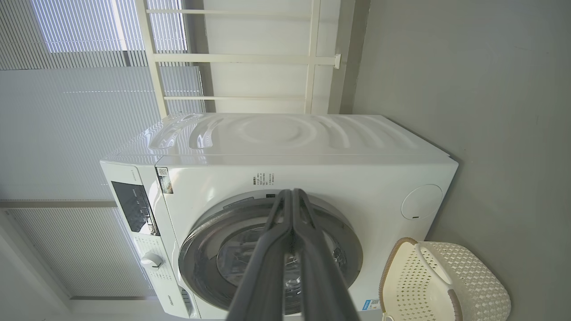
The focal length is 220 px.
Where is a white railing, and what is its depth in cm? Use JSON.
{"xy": [155, 58], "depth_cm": 91.2}
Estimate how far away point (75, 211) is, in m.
1.39
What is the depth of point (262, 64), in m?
1.09
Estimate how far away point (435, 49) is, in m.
0.55
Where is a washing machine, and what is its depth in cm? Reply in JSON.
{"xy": [199, 174], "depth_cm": 42.9}
